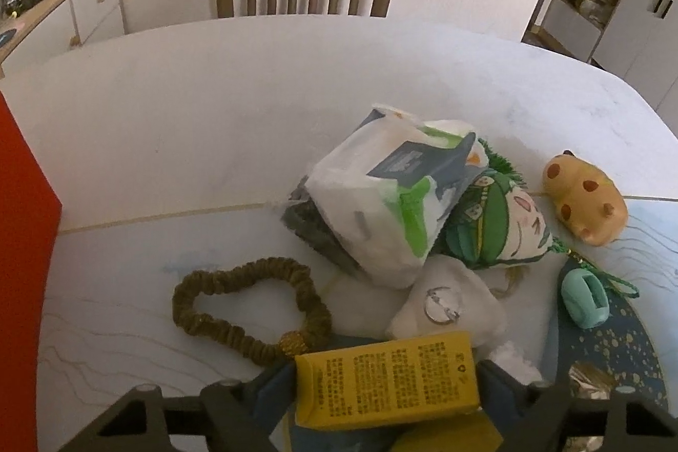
Query: If I push the orange plush toy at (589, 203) from its right side, will it move away from the centre or toward the centre of the photo? Answer in JSON.
Result: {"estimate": "toward the centre"}
Query: Dragging the orange plush toy to the right in the image: toward the centre or away from the centre? Answer in JSON.
Result: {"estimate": "away from the centre"}
